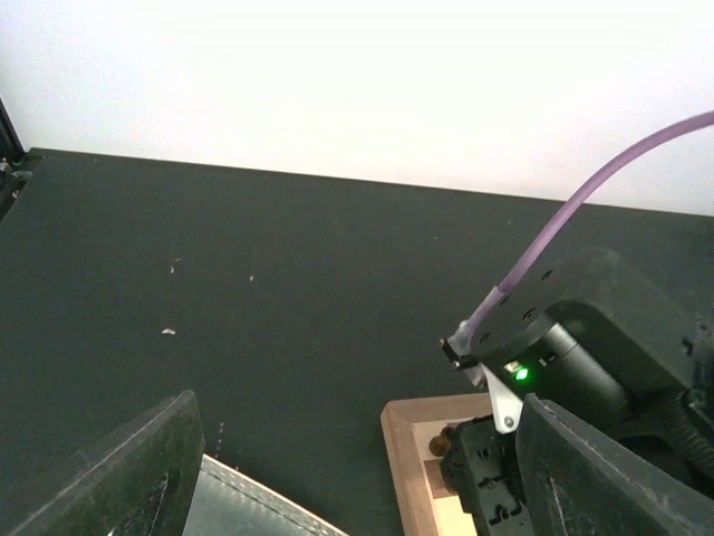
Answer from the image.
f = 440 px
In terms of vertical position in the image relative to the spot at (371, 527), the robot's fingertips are further up.
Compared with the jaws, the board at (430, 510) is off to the right.
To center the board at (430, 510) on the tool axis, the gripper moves 5.3 centimetres to the right and 24.4 centimetres down.
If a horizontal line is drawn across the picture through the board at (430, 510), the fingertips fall above it.
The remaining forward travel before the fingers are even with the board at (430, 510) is 15.3 centimetres.
